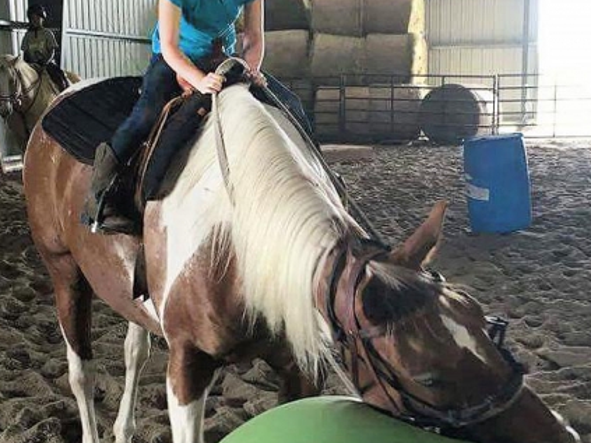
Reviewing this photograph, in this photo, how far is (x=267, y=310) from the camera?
1580mm

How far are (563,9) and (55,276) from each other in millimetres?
17955

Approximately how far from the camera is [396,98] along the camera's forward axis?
14566 mm

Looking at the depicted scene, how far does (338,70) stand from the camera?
618 inches

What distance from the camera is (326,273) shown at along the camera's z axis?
140 cm

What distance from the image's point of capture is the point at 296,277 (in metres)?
1.48

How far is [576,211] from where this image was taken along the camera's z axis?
6790 mm

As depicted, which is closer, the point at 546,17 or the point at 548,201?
the point at 548,201

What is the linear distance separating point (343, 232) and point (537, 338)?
2.47 m

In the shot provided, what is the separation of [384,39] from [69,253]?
44.9ft

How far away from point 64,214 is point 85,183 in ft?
0.61

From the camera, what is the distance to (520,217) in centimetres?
603

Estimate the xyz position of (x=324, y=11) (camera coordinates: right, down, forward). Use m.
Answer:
(0.61, -4.36, 15.66)

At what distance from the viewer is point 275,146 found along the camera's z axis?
1722 mm

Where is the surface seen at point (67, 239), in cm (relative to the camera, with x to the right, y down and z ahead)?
(-76, 6, 253)

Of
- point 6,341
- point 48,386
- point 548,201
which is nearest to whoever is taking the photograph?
point 48,386

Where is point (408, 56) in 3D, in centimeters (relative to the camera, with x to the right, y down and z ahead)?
(229, -334, 1533)

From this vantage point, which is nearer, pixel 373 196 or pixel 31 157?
pixel 31 157

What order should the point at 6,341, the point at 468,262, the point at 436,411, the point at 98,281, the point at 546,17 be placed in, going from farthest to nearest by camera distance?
the point at 546,17 → the point at 468,262 → the point at 6,341 → the point at 98,281 → the point at 436,411

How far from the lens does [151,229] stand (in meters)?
1.98

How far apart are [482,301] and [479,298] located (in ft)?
0.10

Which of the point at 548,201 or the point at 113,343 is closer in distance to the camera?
the point at 113,343

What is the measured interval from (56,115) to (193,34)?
2.01ft
